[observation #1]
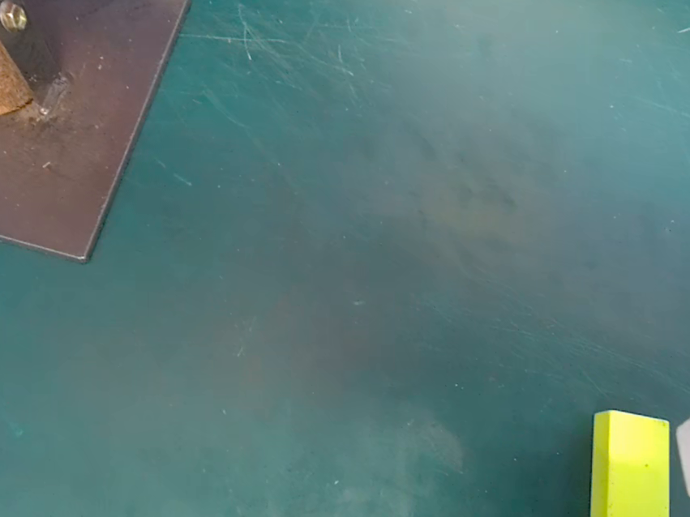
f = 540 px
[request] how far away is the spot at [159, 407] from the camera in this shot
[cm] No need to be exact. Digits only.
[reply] 23
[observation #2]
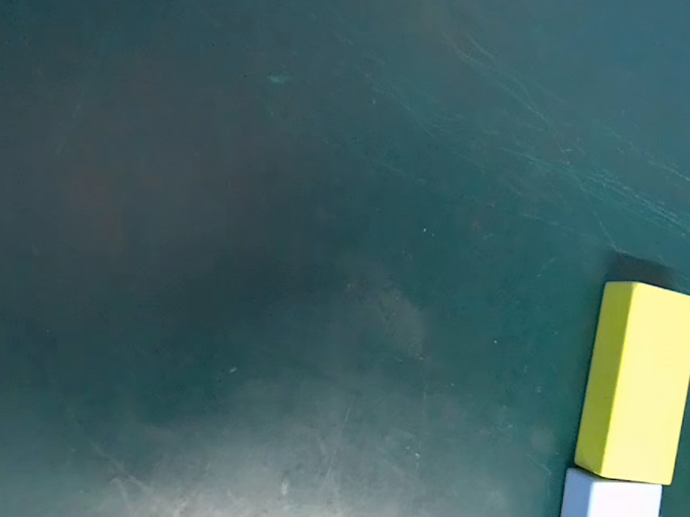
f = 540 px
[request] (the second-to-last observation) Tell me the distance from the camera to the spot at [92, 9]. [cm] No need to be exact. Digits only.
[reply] 28
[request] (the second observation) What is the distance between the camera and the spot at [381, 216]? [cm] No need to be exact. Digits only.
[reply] 16
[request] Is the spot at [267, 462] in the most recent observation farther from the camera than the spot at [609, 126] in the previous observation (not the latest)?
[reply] no
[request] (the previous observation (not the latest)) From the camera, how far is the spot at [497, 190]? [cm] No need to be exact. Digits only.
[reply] 28
